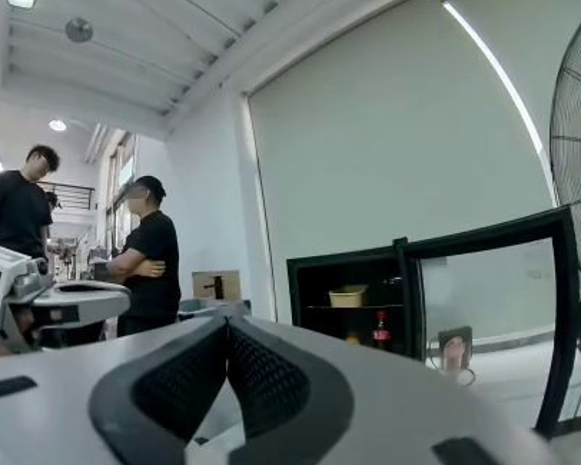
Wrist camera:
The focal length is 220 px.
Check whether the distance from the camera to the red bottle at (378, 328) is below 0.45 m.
nope
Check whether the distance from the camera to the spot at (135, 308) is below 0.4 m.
nope
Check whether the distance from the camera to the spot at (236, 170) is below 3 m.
yep
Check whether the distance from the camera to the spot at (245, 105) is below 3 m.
yep
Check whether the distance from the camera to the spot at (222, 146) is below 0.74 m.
nope
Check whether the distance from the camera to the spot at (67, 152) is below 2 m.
nope
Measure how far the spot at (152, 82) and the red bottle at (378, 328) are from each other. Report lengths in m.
about 2.73 m
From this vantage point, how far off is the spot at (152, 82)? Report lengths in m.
about 1.65 m
